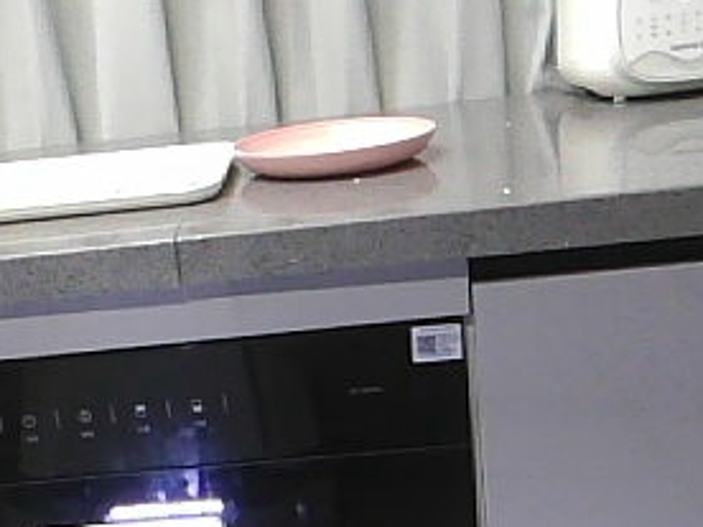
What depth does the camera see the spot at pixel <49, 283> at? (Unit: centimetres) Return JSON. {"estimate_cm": 98.5}
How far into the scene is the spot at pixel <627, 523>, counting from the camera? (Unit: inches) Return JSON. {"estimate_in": 42.1}
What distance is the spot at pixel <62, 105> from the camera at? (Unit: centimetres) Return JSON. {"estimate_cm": 159.3}
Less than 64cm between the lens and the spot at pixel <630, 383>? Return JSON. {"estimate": false}
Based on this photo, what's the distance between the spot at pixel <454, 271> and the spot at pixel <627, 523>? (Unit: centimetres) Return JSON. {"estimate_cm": 26.3}
